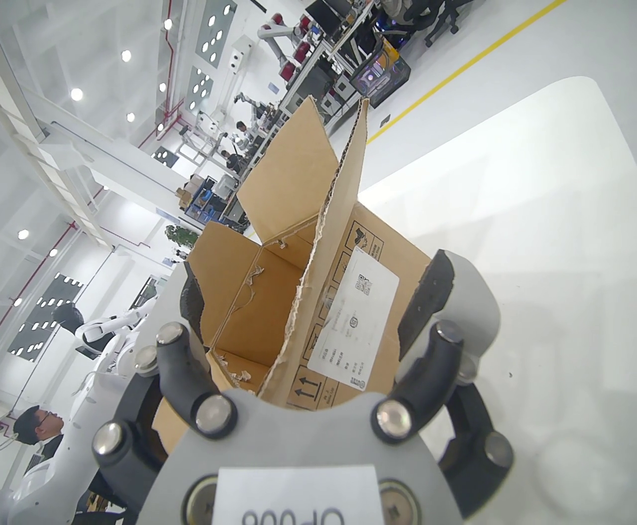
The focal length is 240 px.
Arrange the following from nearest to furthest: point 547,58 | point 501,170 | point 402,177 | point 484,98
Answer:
1. point 501,170
2. point 402,177
3. point 547,58
4. point 484,98

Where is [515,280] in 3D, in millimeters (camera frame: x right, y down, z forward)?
(206, 24, 229)

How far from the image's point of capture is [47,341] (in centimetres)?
421.5

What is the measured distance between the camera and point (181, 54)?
5.12 m

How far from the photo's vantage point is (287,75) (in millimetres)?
3255

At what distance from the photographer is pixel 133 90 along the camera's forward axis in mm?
4890

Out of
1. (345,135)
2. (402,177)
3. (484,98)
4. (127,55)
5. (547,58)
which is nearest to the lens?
(402,177)

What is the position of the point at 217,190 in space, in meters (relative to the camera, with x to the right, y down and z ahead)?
(-1.811, -1.281, 4.635)

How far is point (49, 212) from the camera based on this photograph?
4.66 metres

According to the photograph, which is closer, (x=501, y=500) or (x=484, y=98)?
(x=501, y=500)

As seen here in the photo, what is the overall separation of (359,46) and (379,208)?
293.1 cm

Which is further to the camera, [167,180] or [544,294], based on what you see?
[167,180]

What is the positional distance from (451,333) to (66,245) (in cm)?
772.6

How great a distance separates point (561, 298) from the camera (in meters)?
0.19

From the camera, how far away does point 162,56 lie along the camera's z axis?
4952mm

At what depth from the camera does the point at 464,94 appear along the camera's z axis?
4.725 feet

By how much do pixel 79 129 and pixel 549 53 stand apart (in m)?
6.20

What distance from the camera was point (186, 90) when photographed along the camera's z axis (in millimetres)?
5796

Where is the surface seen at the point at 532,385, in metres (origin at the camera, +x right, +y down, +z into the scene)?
(0.181, 0.105, 0.180)

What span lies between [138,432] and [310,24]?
402.6 cm

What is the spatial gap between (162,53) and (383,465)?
7372 millimetres

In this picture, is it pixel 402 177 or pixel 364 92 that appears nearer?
pixel 402 177

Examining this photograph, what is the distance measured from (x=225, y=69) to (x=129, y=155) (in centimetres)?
288.7
